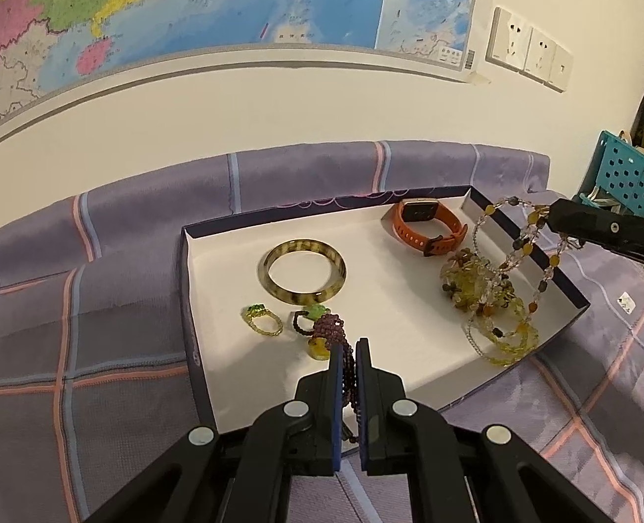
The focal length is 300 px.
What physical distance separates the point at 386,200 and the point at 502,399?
199mm

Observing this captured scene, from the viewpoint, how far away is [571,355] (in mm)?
182

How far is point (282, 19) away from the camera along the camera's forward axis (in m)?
0.213

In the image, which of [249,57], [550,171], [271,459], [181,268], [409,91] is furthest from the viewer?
[550,171]

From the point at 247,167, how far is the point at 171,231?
97 millimetres

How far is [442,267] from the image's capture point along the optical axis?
0.231m

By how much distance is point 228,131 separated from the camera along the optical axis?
275 mm

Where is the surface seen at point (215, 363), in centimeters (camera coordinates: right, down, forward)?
(-6.7, 6.2, 17.2)

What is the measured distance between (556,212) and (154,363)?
0.258m

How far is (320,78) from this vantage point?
27.1 centimetres

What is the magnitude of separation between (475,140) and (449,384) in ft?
1.245

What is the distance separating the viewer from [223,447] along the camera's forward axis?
2.70 inches

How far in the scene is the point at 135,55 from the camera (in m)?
0.184

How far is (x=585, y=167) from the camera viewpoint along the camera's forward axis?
580 millimetres

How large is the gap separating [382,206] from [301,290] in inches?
4.73

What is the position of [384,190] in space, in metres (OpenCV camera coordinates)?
(0.076, -0.088, 0.360)

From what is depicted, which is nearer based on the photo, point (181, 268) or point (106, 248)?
point (181, 268)

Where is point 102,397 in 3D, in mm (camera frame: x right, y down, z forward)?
(-143, 84, 141)

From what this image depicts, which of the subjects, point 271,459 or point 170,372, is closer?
point 271,459

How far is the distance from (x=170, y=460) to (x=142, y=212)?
0.874 ft

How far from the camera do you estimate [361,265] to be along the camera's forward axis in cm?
24.1

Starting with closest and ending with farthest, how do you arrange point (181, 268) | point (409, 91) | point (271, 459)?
point (271, 459) → point (181, 268) → point (409, 91)

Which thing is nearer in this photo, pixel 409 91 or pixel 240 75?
pixel 240 75
